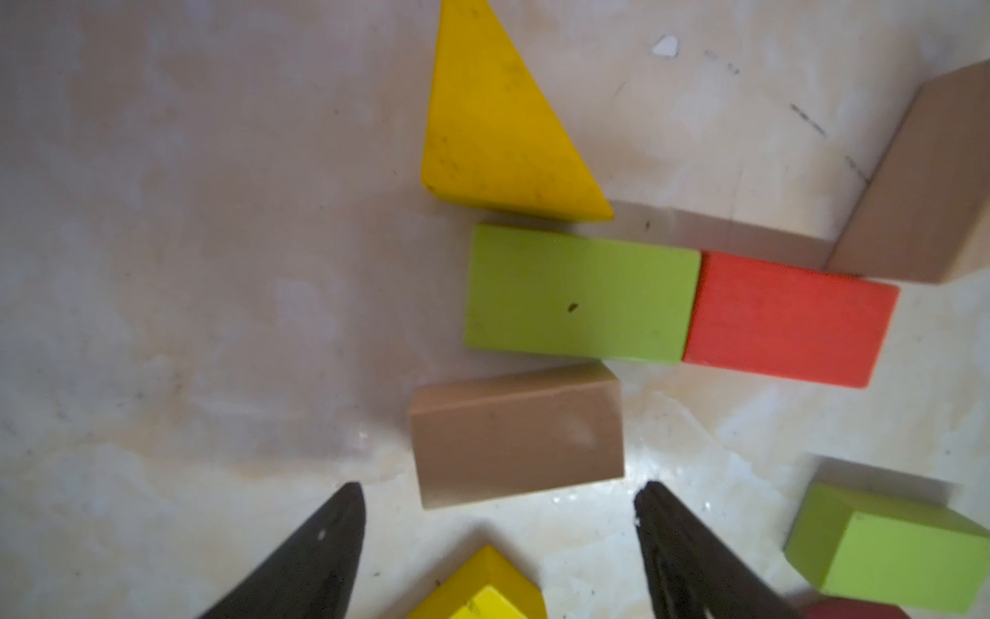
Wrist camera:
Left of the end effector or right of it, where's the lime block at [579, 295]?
Right.
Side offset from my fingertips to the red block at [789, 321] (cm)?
7.9 cm to the right.
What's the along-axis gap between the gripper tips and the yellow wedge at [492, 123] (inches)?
About 0.5 in.
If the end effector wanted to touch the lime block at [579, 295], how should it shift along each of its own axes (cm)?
2.0 cm to the right; 5.0 cm up; 1.9 cm forward.
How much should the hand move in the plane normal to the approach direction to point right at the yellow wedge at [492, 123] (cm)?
0.2 cm to the left; 8.7 cm up.
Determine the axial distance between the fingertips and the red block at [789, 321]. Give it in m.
About 0.021 m.
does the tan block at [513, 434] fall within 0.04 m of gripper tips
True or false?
True.
